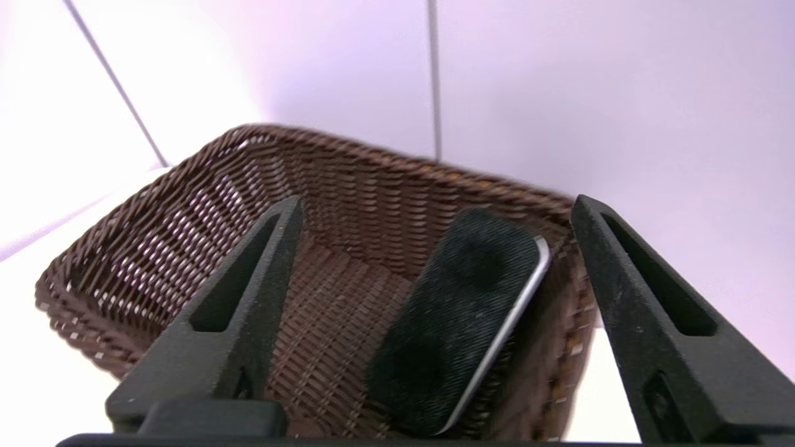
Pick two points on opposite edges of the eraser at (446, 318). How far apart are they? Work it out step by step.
Physical size ≈ 6.0 cm
Edges: (409, 296), (500, 350)
Apparent size = √((500 - 409)² + (350 - 296)²) = 106 px
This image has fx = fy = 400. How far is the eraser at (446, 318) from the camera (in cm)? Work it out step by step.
Distance from the camera = focal length × physical size / apparent size = 400 × 6.0 / 106 = 22.6 cm
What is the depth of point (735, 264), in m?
0.207
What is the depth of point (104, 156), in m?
0.465
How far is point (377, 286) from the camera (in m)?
0.327
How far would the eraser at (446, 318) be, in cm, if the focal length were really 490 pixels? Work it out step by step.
Distance from the camera = focal length × physical size / apparent size = 490 × 6.0 / 106 = 27.7 cm
